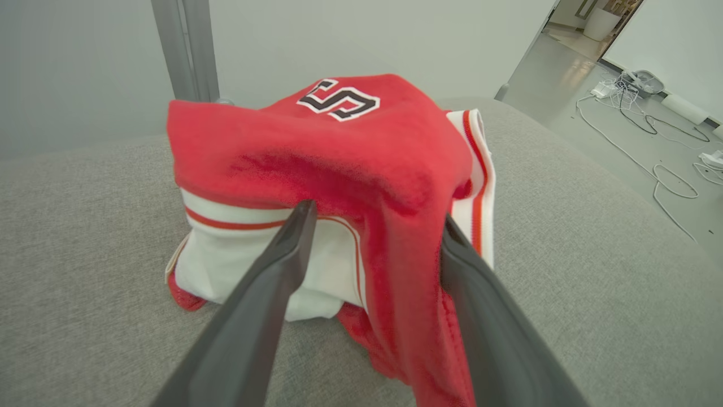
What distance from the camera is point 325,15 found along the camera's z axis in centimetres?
50.4

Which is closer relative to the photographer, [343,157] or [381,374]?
[343,157]

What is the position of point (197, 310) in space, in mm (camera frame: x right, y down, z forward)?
(-93, 65, 154)

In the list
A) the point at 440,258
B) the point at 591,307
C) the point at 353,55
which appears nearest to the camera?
the point at 440,258

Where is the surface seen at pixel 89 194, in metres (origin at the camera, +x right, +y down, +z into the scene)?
(-0.195, -0.001, 0.190)

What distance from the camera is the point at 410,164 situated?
88 mm

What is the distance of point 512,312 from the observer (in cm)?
6.2

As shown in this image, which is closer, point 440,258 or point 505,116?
point 440,258

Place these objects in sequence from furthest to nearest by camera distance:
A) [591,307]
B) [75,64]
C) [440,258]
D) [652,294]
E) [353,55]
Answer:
[353,55] → [75,64] → [652,294] → [591,307] → [440,258]

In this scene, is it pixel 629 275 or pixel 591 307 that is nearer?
pixel 591 307

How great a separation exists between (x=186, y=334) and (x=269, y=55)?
0.500 metres

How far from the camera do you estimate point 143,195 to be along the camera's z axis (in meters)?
0.199

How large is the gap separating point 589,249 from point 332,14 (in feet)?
1.783

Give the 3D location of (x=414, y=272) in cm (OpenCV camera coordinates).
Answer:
(1.7, 2.4, 8.8)

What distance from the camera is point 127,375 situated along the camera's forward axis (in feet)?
0.416

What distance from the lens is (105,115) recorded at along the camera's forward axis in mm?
438

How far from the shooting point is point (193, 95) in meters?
0.489

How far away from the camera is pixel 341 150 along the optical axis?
92 millimetres

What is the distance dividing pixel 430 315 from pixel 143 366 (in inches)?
5.66

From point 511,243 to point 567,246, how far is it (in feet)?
0.239

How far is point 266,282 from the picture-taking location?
0.069 meters

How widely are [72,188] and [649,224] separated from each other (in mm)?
629

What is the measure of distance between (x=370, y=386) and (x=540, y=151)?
1.404 feet
